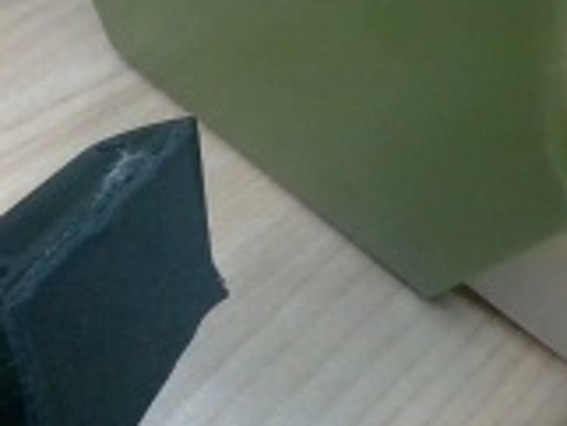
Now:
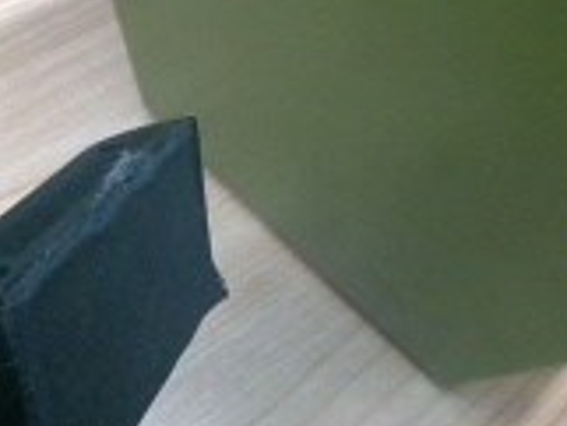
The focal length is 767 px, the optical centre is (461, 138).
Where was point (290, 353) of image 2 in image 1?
[272, 277]
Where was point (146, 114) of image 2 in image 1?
[117, 59]
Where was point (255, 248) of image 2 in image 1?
[232, 177]
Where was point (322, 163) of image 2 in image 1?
[281, 68]
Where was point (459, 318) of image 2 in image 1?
[433, 215]
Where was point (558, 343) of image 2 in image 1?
[529, 221]
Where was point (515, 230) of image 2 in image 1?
[471, 97]
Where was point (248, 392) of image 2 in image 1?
[231, 317]
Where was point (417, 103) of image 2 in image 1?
out of view
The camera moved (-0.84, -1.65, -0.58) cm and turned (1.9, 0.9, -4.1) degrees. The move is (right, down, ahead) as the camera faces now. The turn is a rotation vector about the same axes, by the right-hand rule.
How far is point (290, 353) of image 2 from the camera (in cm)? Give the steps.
Match in image 1: (272, 277)
Lens distortion: small
With the camera's turn undone = (272, 277) rotated by (-1.9, -0.9, 4.1) degrees = (247, 290)
Parallax in y = 290 − 353 = -63 px
Pixels from centre = 290 − 138 = 152 px
Depth = (focal length × move down − pixels from centre × move ahead) ÷ parallax = (767 × (-1.65) − 152 × (-0.58)) ÷ (-63) = (-1265.55 − (-88.16)) ÷ (-63) = -1177.39 ÷ (-63) = 18.7 cm
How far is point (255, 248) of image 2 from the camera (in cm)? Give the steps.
Match in image 1: (232, 177)
Lens distortion: small
With the camera's turn undone = (232, 177) rotated by (-1.9, -0.9, 4.1) degrees = (215, 186)
Parallax in y = 186 − 248 = -62 px
Pixels from centre = 186 − 138 = 48 px
Depth = (focal length × move down − pixels from centre × move ahead) ÷ parallax = (767 × (-1.65) − 48 × (-0.58)) ÷ (-62) = (-1265.55 − (-27.84)) ÷ (-62) = -1237.71 ÷ (-62) = 20.0 cm
